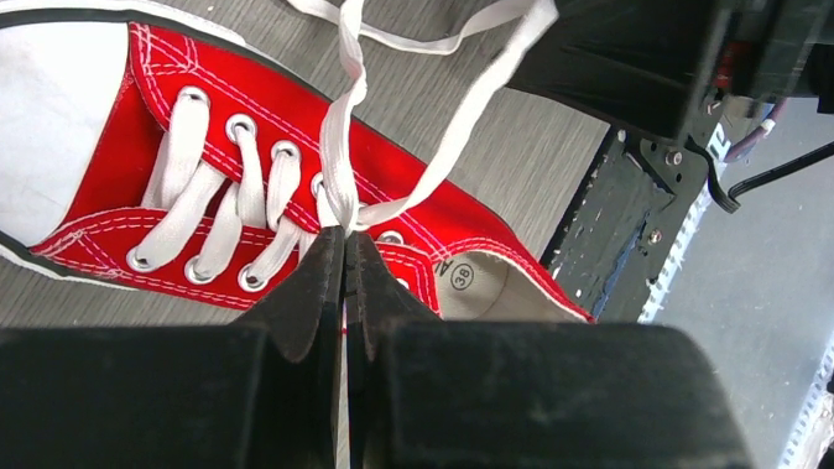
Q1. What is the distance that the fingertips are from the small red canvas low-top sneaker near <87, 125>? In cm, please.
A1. 7.4

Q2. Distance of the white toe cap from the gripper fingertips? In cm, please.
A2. 8.9

